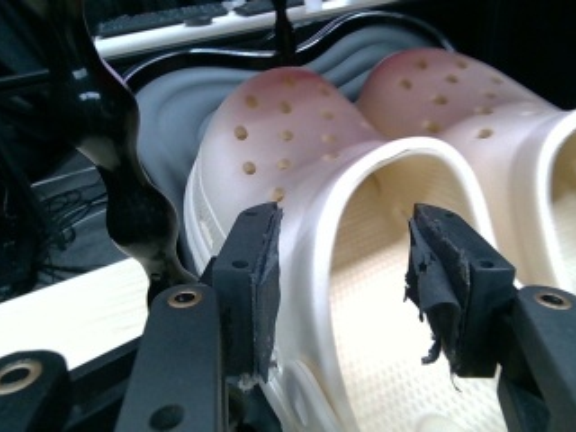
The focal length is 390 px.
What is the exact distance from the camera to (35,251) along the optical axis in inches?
59.53

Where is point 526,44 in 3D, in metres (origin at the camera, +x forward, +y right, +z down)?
(1.105, 0.706, -0.509)

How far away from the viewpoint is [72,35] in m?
0.076

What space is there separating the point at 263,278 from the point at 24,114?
1.994 metres

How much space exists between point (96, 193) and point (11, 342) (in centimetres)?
175.9

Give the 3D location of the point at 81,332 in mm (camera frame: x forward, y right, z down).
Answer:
(392, -200, 113)

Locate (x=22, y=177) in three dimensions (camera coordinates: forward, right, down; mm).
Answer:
(1343, -875, -128)

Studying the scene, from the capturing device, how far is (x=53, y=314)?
0.421 m

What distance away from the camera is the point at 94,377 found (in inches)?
2.39

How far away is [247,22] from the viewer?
1.225m

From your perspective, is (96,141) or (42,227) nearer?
(96,141)

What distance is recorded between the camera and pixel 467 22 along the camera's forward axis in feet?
4.148

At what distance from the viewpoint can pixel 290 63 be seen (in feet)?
0.999

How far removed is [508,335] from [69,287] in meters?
0.484

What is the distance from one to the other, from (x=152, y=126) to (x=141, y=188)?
196 mm

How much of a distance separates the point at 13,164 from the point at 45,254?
42.5cm

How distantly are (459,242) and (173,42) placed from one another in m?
1.304

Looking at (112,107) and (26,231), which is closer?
(112,107)

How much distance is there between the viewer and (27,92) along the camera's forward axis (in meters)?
0.969

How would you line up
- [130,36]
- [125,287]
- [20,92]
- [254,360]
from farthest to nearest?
[130,36] → [20,92] → [125,287] → [254,360]

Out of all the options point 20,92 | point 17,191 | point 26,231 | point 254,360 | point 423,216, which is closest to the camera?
point 254,360

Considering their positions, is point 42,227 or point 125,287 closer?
point 125,287

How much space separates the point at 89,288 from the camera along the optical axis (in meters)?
0.444
